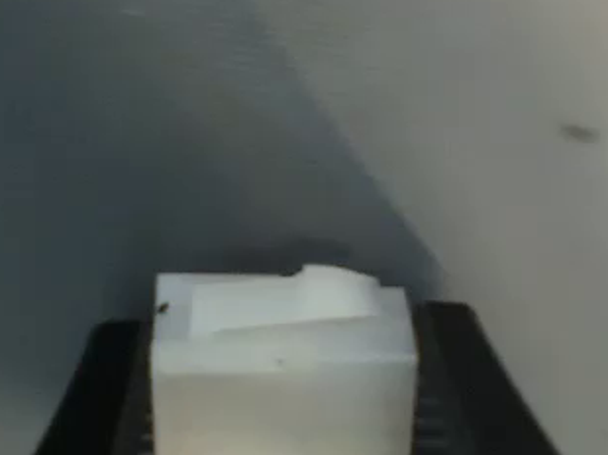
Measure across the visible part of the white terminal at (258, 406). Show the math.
Real span ≈ 2.4 cm
Edge pixels: (153, 411), (413, 399)
Apparent span = √((413 - 153)² + (411 - 399)²) = 260 px
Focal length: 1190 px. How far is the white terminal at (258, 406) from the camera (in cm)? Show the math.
Depth = focal length · real span / apparent span = 1190 · 2.4 / 260 = 11.0 cm
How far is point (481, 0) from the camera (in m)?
0.106
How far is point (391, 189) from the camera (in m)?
0.115
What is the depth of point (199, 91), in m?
0.109
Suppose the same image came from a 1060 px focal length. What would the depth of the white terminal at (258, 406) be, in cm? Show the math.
Depth = focal length · real span / apparent span = 1060 · 2.4 / 260 = 9.8 cm
